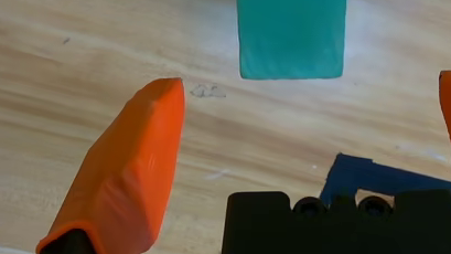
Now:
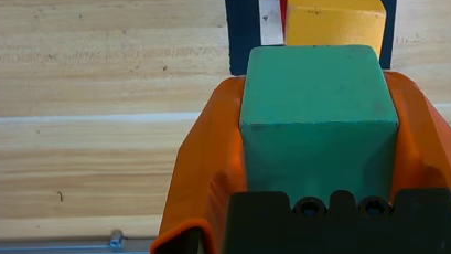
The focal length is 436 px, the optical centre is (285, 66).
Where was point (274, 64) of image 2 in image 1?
moved
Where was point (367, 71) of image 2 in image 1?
moved
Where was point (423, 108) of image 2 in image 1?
on the gripper
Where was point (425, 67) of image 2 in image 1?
out of view
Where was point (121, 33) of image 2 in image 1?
[192, 219]
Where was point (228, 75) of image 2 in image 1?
out of view
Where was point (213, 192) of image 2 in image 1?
on the gripper
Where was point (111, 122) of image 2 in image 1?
out of view
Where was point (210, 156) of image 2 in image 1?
on the gripper
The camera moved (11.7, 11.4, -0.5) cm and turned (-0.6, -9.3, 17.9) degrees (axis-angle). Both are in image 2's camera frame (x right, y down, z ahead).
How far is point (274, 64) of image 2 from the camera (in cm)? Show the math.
In image 1: it moved, so can't triangulate
Depth ≈ 12.8 cm
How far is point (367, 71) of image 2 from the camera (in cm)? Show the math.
In image 1: it moved, so can't triangulate
Depth ≈ 12.4 cm
